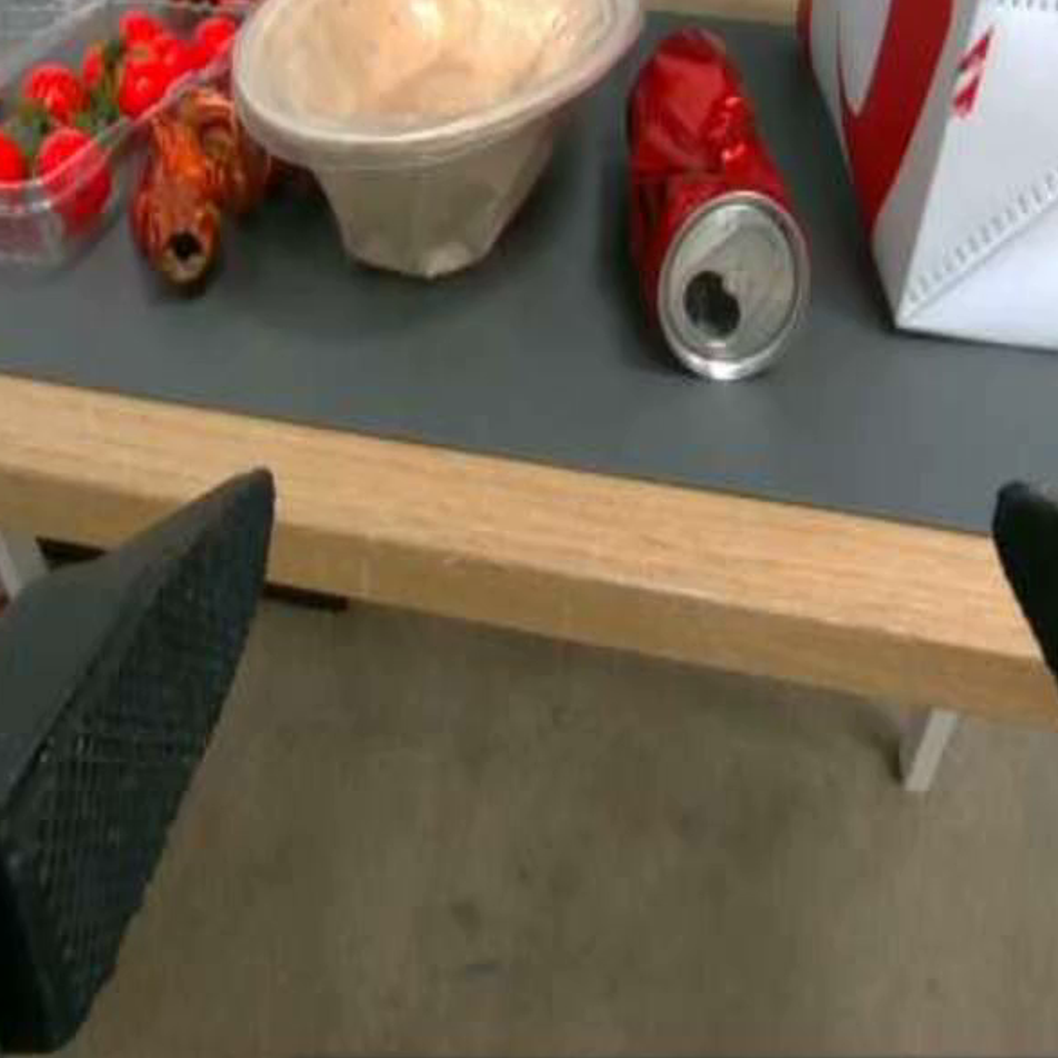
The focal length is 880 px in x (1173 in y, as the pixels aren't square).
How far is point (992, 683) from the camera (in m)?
0.252
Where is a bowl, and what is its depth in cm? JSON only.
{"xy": [410, 67], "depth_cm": 43.0}
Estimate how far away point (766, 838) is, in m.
1.119
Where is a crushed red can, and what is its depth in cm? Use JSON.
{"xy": [717, 244], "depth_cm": 30.9}
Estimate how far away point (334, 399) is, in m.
0.314
